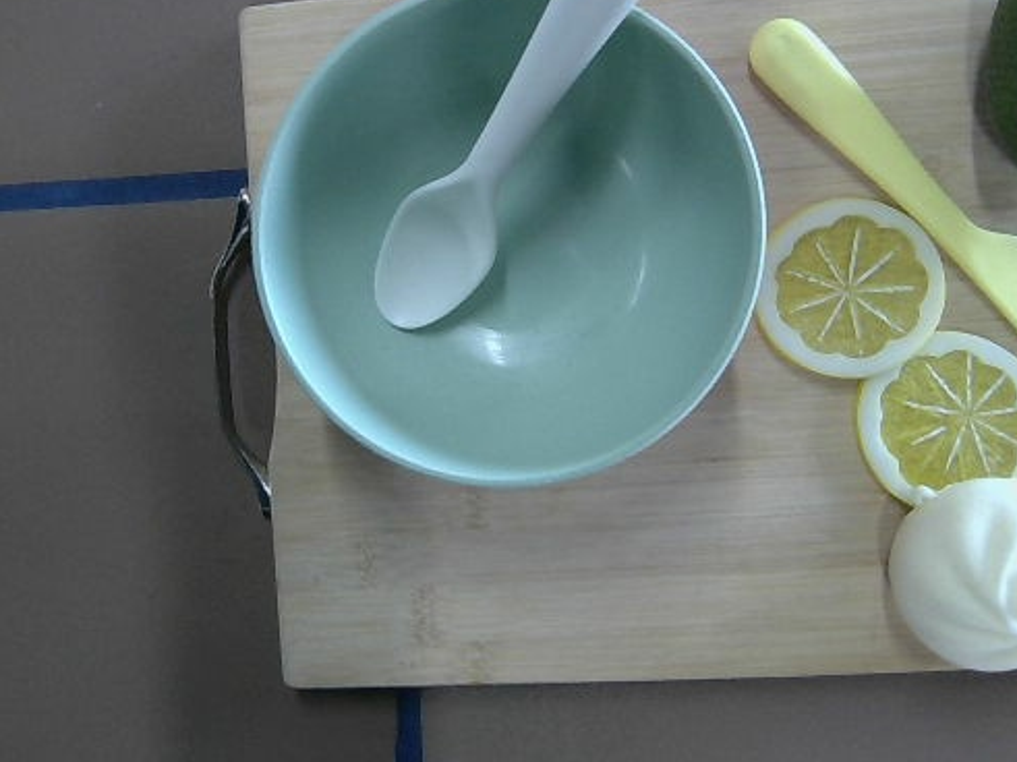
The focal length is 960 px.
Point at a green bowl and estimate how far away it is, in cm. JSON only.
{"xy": [607, 315], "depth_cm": 29.1}
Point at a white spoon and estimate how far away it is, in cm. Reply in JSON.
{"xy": [438, 249], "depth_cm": 29.5}
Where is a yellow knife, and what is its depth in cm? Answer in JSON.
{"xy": [792, 61], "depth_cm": 31.3}
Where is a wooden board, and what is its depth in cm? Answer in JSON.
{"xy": [723, 553], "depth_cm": 31.9}
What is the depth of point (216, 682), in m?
0.355
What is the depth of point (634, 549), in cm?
32.2
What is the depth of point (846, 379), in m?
0.315
